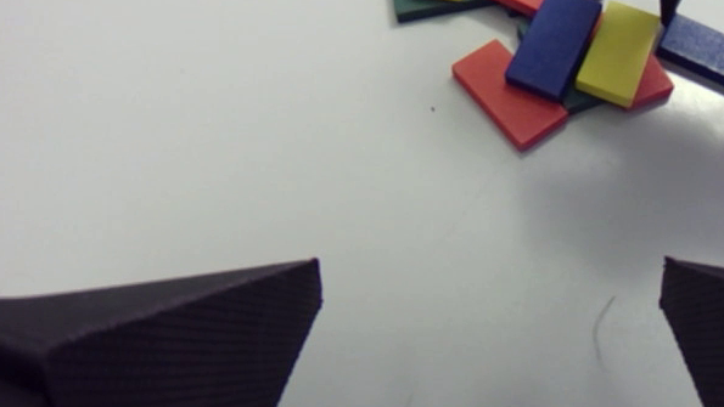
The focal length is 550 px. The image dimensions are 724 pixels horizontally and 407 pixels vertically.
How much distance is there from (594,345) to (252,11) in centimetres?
19.5

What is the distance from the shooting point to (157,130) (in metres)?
0.223

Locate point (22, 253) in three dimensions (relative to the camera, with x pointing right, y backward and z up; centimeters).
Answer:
(-15.7, -21.8, -2.7)

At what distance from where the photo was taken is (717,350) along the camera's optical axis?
77 millimetres

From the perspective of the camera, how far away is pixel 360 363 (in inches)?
6.61

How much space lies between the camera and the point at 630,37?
0.575 ft

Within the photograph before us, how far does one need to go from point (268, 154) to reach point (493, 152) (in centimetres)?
8.3

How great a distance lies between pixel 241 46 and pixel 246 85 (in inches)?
0.88

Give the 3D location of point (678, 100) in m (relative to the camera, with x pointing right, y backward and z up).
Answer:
(0.113, -0.174, 0.036)

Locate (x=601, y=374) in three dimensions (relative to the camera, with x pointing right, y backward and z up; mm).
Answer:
(68, -148, -53)

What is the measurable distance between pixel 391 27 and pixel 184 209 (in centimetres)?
10.9

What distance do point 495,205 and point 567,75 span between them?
51 millimetres

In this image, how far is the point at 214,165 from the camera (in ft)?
0.686

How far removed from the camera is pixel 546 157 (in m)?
0.179

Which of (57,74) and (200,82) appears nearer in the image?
(200,82)

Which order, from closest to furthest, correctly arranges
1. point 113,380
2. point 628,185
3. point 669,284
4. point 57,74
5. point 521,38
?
point 113,380 < point 669,284 < point 628,185 < point 521,38 < point 57,74

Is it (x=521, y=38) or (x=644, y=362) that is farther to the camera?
(x=521, y=38)

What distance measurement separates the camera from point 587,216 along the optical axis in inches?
6.59

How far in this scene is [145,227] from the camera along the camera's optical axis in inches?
8.13

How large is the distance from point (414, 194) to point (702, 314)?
0.371 feet

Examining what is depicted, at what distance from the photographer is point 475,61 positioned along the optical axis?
193mm

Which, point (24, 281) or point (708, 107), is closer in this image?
point (708, 107)

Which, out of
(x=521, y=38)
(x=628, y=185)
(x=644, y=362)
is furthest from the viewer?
(x=521, y=38)
